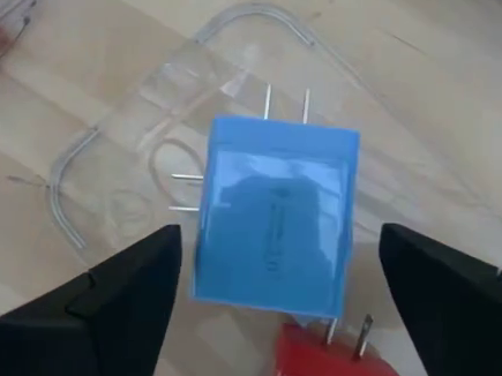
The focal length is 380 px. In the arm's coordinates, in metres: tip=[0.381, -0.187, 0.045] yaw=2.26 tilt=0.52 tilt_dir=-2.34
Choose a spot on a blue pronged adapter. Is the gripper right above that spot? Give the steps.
Blue pronged adapter: at (277, 227)
Spot straight below the gripper: (285, 239)
Error right in the image ≈ -0.002 m
Error up in the image ≈ 0.003 m
Image right, in the arm's axes = (cos(yaw), sin(yaw)) = (cos(2.26), sin(2.26)) = (-0.636, 0.772)
Image up, in the arm's axes = (-sin(yaw), cos(yaw)) = (-0.772, -0.636)
Move = error right * image right + error up * image up = -0.002 * (-0.636, 0.772) + 0.003 * (-0.772, -0.636) = (-0.001, -0.003) m
New position = tip + move = (0.381, -0.187) + (-0.001, -0.003) = (0.380, -0.190) m
Length of the move = sqrt((-0.001)^2 + (-0.003)^2) = 0.003 m
Lined up (within 0.02 m)? 0.003 < 0.02, so yes
